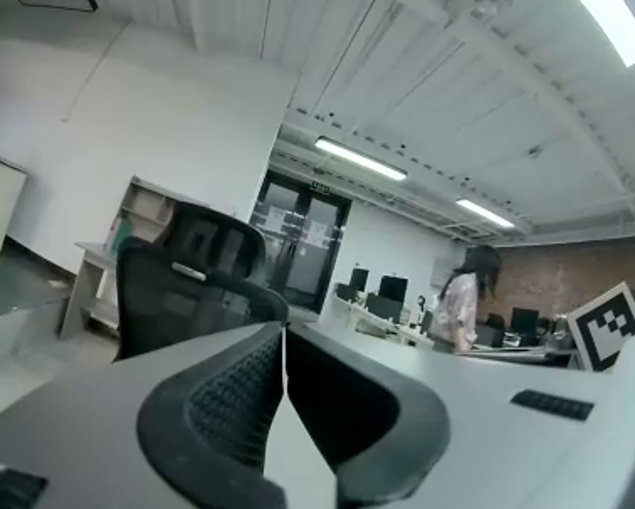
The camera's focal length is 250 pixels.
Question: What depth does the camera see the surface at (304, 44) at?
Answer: 1709 millimeters.

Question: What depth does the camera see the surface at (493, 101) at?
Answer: 1827 millimeters.

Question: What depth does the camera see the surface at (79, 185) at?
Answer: 1522 millimeters.

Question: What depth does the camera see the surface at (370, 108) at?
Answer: 2421 millimeters.

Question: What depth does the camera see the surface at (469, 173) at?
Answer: 3192 millimeters.

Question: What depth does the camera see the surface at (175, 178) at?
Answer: 1782 millimeters.

